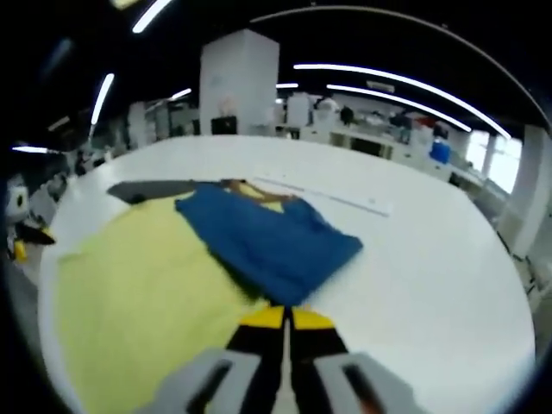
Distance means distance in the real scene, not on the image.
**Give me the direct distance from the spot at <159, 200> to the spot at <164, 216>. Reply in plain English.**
2.7 inches or so.

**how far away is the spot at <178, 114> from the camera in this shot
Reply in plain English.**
147.0 inches or so.

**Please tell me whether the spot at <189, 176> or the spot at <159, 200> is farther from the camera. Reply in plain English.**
That's the spot at <189, 176>.

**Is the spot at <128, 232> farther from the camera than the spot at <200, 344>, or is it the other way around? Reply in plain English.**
I think the spot at <128, 232>.

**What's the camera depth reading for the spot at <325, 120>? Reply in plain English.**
Estimated at 79.4 inches.

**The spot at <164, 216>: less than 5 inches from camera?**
nope

